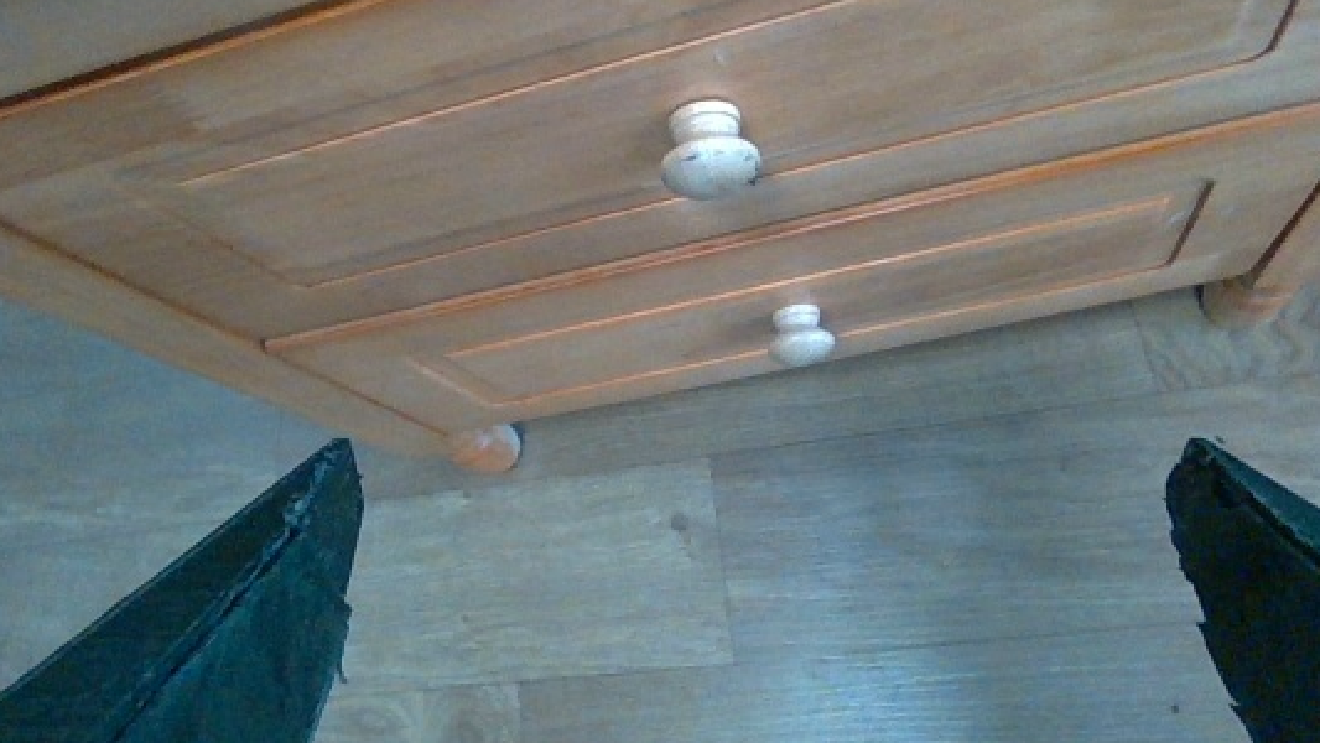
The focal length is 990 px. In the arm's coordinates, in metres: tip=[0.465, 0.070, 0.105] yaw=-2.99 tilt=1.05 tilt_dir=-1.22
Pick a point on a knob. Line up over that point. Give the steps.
Knob: pixel (712, 152)
Spot straight below the gripper: (958, 704)
Offset right in the image ≈ -0.028 m
Offset up in the image ≈ 0.101 m
Image right, in the arm's axes = (cos(yaw), sin(yaw)) = (cos(-2.99), sin(-2.99)) = (-0.989, -0.151)
Image up, in the arm's axes = (-sin(yaw), cos(yaw)) = (0.151, -0.989)
Move = offset right × image right + offset up × image up = -0.028 × (-0.989, -0.151) + 0.101 × (0.151, -0.989) = (0.043, -0.096) m
Target = tip + move = (0.465, 0.070) + (0.043, -0.096) = (0.508, -0.026) m
Distance to move = √(0.043² + (-0.096)²) = 0.105 m
Lined up already (within 0.02 m)? 0.105 ≥ 0.02, so no
